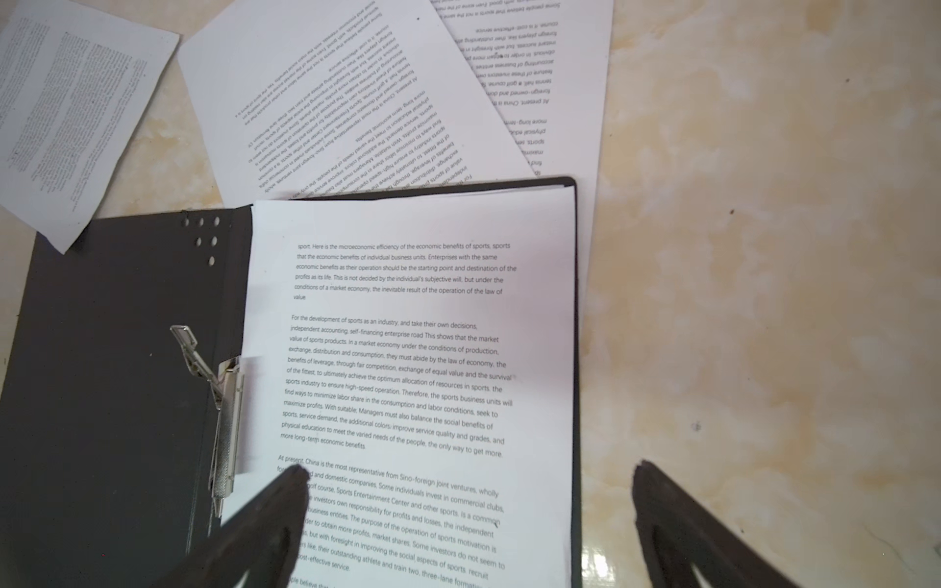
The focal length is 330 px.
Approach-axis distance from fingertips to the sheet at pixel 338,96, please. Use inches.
Approximately 8.7in.

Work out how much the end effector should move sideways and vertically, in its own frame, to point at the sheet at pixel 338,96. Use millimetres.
You'd move 93mm left and 101mm up.

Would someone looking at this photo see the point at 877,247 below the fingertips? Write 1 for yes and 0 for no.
0.

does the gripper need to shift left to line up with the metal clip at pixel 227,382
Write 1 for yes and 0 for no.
1

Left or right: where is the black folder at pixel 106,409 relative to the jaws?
Hmm, left.

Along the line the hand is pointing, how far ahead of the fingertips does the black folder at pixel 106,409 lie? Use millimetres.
Something like 133mm.

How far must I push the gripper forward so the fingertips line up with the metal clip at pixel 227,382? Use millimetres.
Estimated 98mm.

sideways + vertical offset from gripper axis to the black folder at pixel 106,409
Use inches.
Shift 11.0in left and 4.0in down.

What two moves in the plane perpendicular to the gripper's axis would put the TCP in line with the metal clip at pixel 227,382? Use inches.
You'd move 5.7in left and 1.9in down.

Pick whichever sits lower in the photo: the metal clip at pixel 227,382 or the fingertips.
In the photo, the fingertips appear lower than the metal clip at pixel 227,382.

